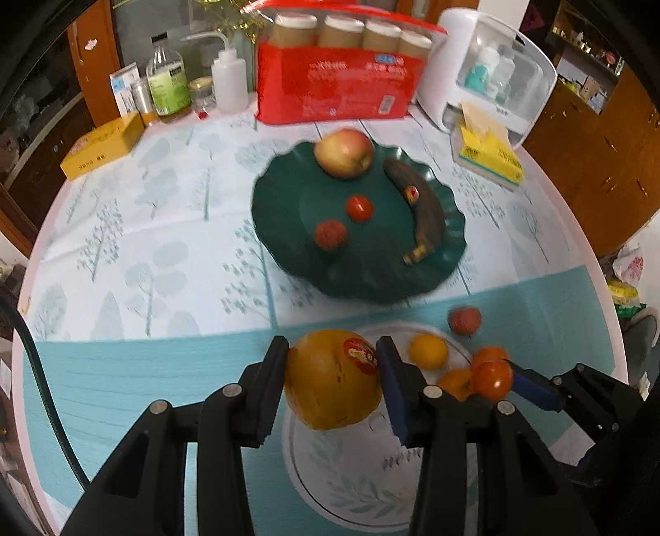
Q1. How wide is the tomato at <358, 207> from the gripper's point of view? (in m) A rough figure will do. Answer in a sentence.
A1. A grasp on the tomato at <358, 207> requires a jaw opening of about 0.03 m.

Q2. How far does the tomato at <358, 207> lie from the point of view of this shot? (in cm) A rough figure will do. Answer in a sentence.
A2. In this image, the depth of the tomato at <358, 207> is roughly 25 cm.

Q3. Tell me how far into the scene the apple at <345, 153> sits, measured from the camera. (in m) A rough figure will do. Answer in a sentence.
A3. The distance from the camera to the apple at <345, 153> is 0.26 m.

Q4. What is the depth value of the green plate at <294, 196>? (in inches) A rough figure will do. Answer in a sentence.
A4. Seen from the camera, the green plate at <294, 196> lies at a depth of 11 in.

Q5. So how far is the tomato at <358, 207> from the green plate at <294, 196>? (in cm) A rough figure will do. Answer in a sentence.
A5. The direct distance between the tomato at <358, 207> and the green plate at <294, 196> works out to 8 cm.

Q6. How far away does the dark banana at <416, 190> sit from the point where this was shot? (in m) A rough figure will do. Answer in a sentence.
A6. The camera is separated from the dark banana at <416, 190> by 0.27 m.

